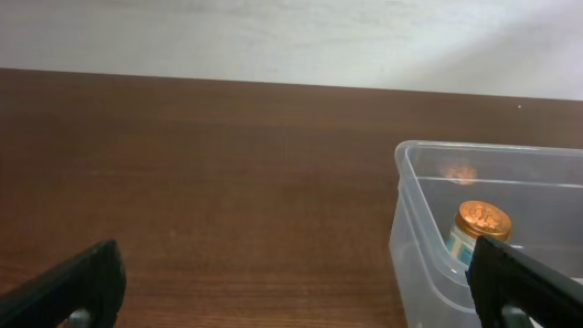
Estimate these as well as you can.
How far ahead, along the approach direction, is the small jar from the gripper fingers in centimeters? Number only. 15.4
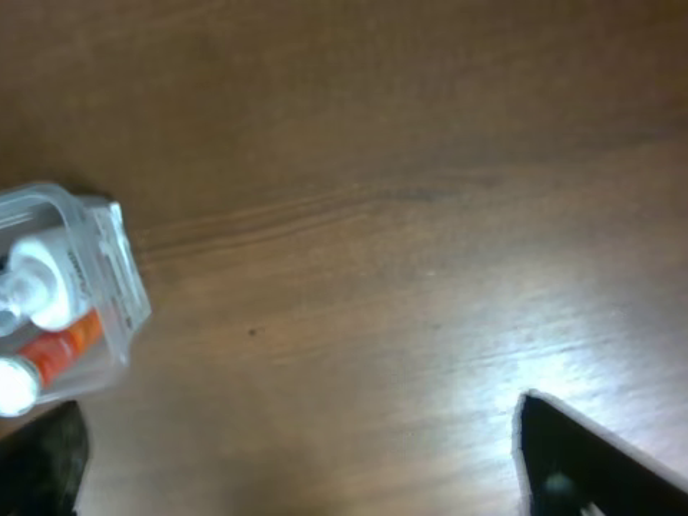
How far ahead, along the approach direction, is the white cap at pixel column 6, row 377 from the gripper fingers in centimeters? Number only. 13.2
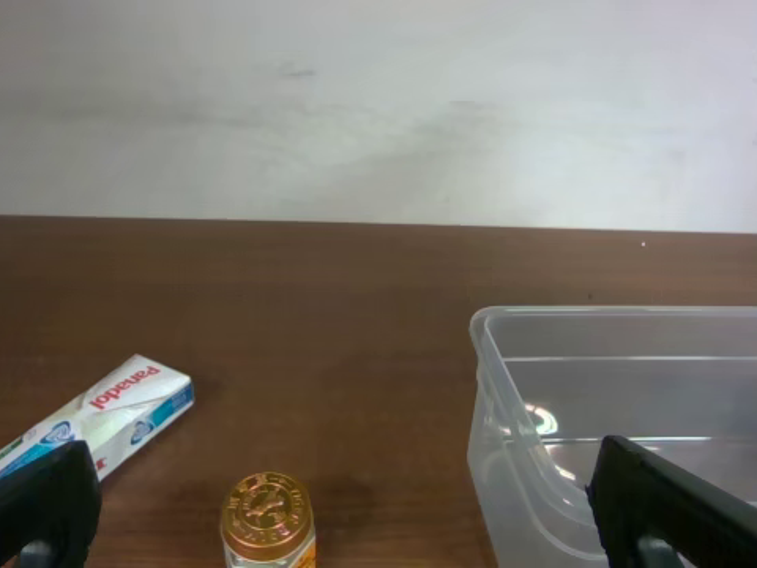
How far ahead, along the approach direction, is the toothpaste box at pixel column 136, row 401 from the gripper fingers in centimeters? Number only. 17.7
